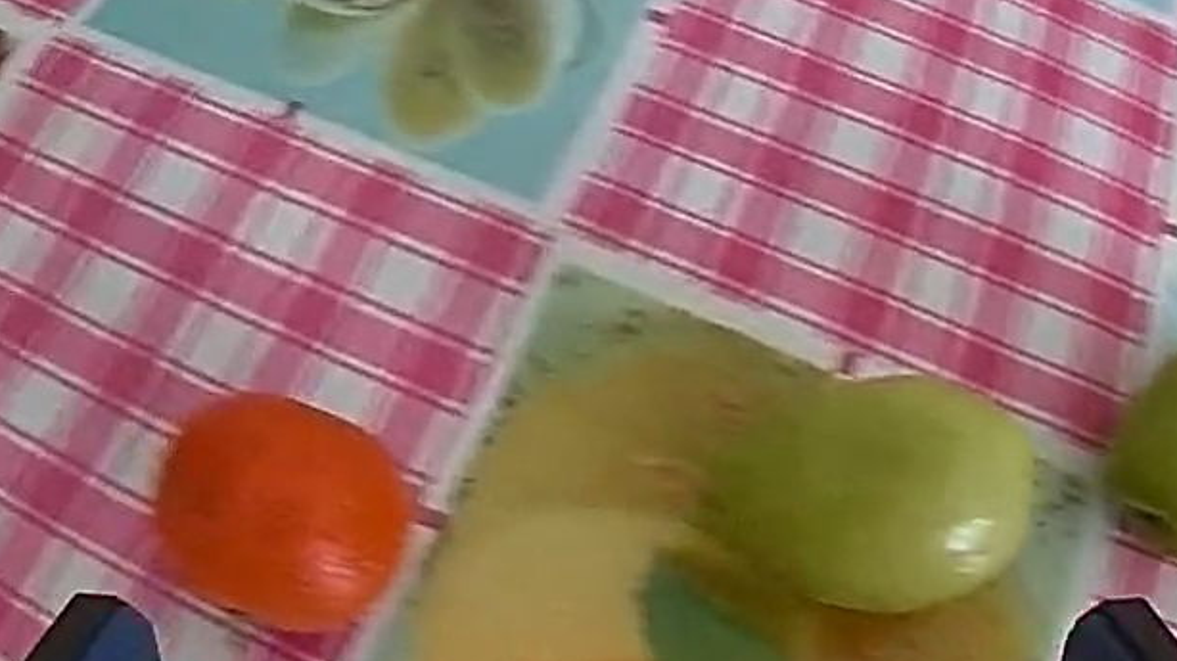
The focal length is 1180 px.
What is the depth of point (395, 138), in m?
0.238
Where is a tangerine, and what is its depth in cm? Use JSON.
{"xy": [284, 514], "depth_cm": 16.5}
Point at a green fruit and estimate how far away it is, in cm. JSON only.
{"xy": [878, 495], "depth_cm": 17.7}
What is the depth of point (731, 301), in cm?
22.8
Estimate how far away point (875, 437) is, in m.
0.181
